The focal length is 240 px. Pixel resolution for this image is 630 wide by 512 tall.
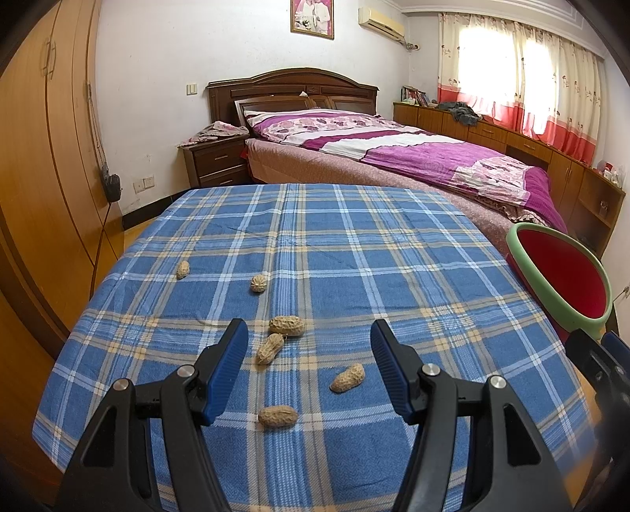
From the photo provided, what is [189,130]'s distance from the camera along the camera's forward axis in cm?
154.1

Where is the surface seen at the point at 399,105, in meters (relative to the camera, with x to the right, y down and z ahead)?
(1.267, -2.240, 2.816)

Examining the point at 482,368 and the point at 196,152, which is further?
the point at 196,152

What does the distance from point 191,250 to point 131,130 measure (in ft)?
5.852

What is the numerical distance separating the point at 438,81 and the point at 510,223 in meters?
3.189

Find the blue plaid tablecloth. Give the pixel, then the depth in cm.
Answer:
(354,244), 30.2 cm

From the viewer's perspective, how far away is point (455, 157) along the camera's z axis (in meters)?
1.034

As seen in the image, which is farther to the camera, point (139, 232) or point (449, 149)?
point (139, 232)

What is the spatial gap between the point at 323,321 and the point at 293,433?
100mm

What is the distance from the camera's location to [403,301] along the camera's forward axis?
22.3cm

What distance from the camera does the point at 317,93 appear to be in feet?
6.684

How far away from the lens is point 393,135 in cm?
153.4

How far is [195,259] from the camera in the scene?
0.278 metres

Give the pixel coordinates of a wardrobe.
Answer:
(47, 158)

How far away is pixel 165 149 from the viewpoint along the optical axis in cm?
149.1

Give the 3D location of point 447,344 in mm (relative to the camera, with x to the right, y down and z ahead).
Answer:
(119, 73, 179)

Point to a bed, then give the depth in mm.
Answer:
[394,158], 921 mm

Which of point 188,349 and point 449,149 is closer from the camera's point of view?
point 188,349

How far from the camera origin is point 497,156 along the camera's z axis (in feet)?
4.215

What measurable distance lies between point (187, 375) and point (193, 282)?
0.641ft
